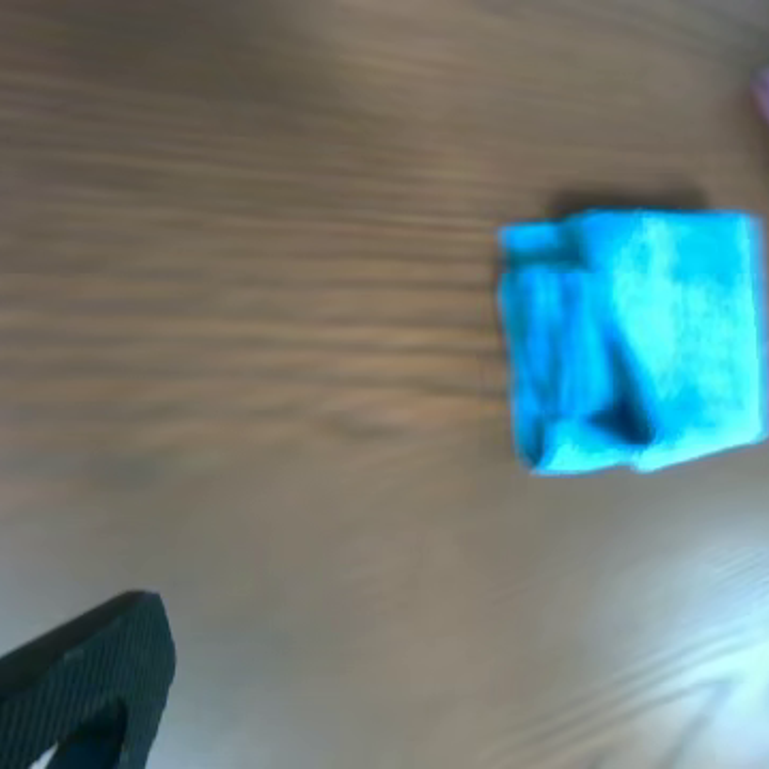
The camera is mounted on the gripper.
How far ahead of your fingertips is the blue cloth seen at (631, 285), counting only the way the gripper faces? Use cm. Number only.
24.1

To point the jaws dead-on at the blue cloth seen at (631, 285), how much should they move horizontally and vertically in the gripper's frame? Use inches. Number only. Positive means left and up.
[-2.8, -1.1]

